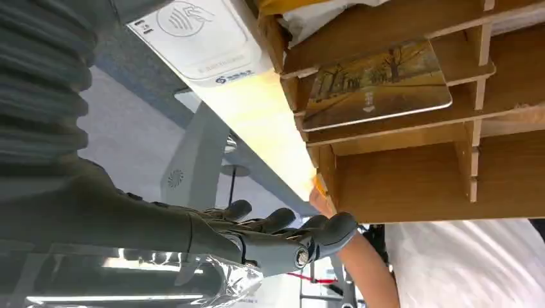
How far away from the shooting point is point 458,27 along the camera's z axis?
125 millimetres

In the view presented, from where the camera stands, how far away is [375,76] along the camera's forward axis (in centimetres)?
12.4

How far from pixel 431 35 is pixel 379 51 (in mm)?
24

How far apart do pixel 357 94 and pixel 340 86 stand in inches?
0.46

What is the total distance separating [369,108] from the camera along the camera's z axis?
0.356 feet

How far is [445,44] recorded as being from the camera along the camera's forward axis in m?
0.150

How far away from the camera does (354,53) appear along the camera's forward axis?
143 mm

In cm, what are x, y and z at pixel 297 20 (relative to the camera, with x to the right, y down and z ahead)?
(1.4, -7.4, 15.1)

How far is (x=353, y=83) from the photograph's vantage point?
12.6cm

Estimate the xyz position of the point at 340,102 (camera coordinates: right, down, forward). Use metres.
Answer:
(0.029, -0.023, 0.120)

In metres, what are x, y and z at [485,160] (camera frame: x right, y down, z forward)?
(0.157, 0.003, 0.203)

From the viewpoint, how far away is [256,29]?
0.652 feet

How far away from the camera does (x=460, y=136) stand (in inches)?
7.53

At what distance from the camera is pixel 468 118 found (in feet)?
0.484
